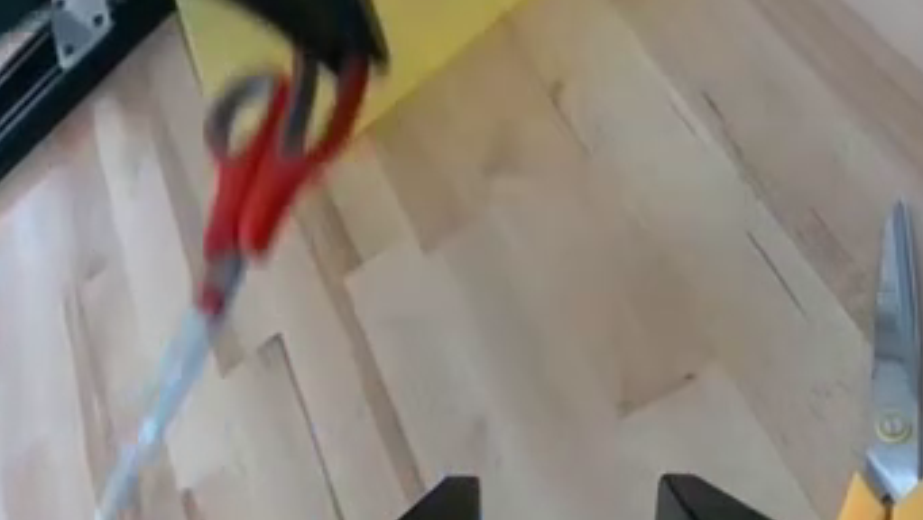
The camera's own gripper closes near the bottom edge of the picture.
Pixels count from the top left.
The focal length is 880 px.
Determine whether the yellow-handled scissors at [891, 442] is within 18 inches of the end-effector fingertips.
[a] Yes
[b] No
Answer:
a
